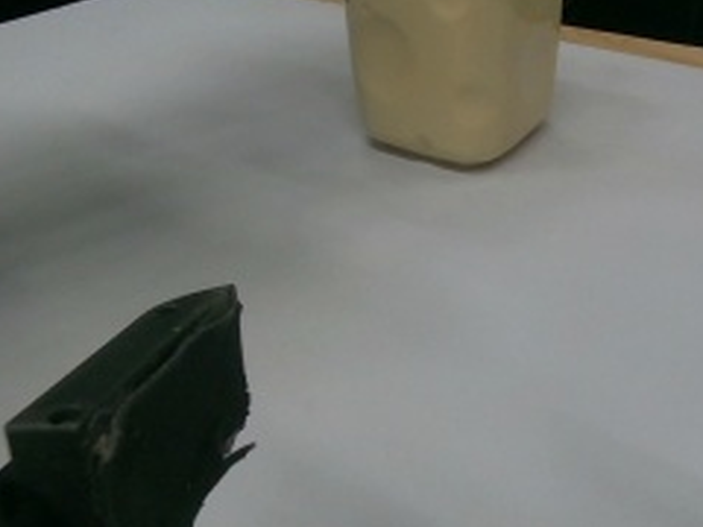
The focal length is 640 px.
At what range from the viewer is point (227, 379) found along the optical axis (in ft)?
0.30

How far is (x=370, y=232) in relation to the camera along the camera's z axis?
0.889ft

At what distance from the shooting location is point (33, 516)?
0.222 ft

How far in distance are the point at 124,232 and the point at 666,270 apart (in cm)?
22.6

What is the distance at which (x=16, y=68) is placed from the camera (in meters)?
0.49

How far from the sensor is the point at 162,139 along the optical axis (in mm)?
370

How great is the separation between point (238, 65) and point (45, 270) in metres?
0.23

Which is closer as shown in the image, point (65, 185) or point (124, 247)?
point (124, 247)

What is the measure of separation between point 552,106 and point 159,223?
21.7 centimetres

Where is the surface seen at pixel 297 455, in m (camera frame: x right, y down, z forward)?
(-0.015, 0.055, 0.185)

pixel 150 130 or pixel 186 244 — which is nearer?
pixel 186 244

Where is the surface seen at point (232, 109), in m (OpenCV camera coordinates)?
(-0.068, -0.090, 0.393)

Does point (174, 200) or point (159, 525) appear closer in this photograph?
point (159, 525)

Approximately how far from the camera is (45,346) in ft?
0.78

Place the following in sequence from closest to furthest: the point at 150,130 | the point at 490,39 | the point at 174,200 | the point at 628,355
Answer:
the point at 628,355 < the point at 490,39 < the point at 174,200 < the point at 150,130

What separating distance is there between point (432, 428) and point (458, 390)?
0.02 metres

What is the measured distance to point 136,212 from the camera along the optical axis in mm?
308

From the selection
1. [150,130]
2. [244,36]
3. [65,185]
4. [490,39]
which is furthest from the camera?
[244,36]

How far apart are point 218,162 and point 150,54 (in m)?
0.20

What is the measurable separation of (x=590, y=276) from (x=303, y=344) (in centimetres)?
10.9

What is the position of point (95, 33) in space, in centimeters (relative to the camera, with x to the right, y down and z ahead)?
(-19.9, -18.1, 54.4)

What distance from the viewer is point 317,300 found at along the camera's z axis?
0.24 meters

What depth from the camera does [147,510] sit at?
7.3cm
